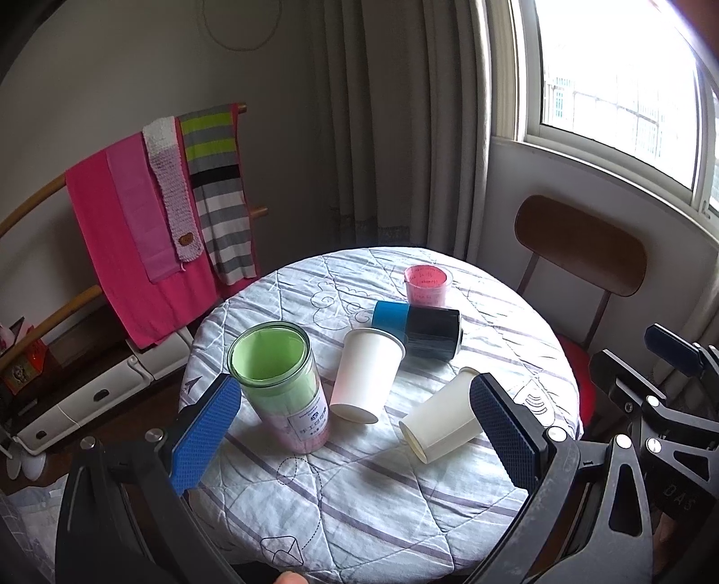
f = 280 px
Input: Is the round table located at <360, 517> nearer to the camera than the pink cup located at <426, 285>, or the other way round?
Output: The round table is nearer.
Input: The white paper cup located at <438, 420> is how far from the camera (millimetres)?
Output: Its depth is about 220 mm.
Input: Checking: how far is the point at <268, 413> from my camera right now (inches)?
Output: The point at <268, 413> sits about 7.9 in away.
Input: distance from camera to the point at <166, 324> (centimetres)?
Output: I'd say 95.2 cm.
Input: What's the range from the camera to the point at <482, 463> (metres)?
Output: Roughly 0.222 m from the viewpoint.
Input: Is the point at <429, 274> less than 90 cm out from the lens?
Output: yes
